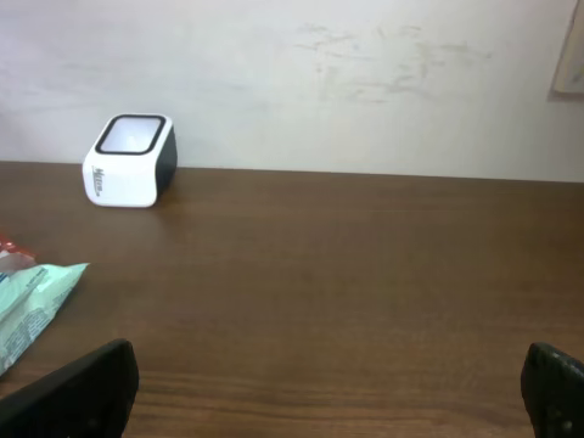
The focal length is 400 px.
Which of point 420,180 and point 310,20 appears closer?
point 310,20

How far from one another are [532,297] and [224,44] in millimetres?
495

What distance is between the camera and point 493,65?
20.98 inches

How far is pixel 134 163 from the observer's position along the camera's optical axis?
1.658ft

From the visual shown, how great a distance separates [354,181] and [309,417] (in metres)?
0.40

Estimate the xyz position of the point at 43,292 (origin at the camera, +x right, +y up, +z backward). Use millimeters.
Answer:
(-197, -59, -332)

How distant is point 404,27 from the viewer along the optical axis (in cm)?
52.2

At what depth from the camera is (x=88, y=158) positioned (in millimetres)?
511

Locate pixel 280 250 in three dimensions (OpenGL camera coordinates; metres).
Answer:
(-0.011, -0.034, -0.443)

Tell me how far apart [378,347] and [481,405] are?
0.09 metres

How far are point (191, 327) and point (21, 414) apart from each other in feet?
0.94

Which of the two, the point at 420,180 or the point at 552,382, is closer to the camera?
the point at 552,382

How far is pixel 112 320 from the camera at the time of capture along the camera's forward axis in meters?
0.35

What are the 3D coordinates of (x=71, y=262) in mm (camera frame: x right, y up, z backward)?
(-227, -45, -429)

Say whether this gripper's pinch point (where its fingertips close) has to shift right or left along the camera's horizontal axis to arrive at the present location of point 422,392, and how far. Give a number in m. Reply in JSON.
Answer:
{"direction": "right", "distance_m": 0.087}

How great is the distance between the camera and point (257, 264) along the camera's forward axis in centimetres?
41.8

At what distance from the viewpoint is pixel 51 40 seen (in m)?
0.57

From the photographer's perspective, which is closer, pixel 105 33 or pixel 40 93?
pixel 105 33

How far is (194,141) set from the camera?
0.63m

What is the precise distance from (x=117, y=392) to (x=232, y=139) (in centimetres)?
55.5

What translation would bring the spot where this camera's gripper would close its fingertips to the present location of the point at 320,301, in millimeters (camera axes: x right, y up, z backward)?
(19, -42, -272)

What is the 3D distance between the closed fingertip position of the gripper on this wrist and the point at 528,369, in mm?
48

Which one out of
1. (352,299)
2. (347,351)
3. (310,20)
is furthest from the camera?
(310,20)

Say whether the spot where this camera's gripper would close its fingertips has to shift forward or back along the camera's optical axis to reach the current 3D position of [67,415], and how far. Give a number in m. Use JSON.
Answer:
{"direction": "back", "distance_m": 0.019}

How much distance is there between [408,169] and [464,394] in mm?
405

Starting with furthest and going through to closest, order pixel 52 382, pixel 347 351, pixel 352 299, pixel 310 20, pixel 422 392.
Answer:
pixel 310 20, pixel 352 299, pixel 347 351, pixel 422 392, pixel 52 382

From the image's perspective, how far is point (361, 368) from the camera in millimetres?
300
